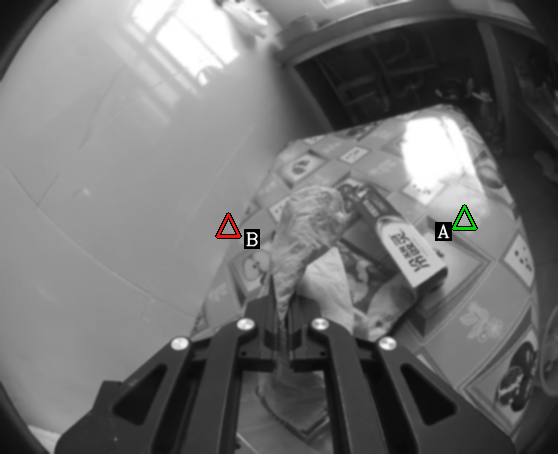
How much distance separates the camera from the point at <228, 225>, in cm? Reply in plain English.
The range from the camera to the point at <228, 225> is 52.6 cm.
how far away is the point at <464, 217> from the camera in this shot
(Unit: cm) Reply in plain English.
From the lens, the point at <464, 217> is about 22.2 cm away.
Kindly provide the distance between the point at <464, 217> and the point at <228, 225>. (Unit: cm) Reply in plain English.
In the real scene, the point at <464, 217> and the point at <228, 225> are separated by 49.5 cm, point to point.
